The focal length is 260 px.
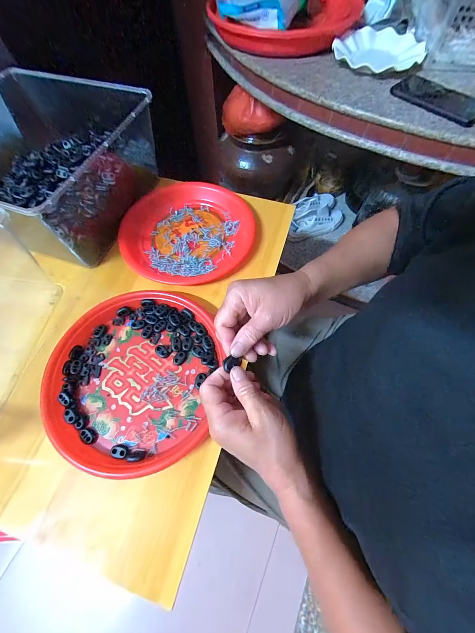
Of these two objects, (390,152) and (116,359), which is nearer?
(116,359)

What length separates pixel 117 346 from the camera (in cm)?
38.1

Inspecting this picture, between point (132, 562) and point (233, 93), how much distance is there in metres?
1.045

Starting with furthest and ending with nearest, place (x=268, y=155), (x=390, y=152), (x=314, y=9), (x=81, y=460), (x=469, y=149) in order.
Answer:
(x=268, y=155), (x=314, y=9), (x=390, y=152), (x=469, y=149), (x=81, y=460)

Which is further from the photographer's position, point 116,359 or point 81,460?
point 116,359

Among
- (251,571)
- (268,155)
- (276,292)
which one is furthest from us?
(268,155)

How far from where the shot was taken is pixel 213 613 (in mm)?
662

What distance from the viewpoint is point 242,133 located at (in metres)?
0.824

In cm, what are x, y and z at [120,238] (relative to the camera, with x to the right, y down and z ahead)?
(-19.6, -13.0, 43.4)

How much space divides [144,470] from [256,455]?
5.91 inches

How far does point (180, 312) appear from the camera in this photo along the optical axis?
0.391 m

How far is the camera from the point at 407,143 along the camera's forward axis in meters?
0.486

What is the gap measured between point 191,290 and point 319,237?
2.488 feet

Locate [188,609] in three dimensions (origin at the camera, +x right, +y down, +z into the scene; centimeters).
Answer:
(-12.4, 74.6, 66.1)

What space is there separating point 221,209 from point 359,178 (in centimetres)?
83.4

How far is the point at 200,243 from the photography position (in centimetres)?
46.2

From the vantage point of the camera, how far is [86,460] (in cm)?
30.3

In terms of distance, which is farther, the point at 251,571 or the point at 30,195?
the point at 251,571

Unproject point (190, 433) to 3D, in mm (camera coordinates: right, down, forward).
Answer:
(-59, 147, 325)

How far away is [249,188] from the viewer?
1013mm

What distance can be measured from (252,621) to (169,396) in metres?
0.746

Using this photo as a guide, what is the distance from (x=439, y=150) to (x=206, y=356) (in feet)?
1.825

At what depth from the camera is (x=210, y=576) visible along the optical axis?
0.717m
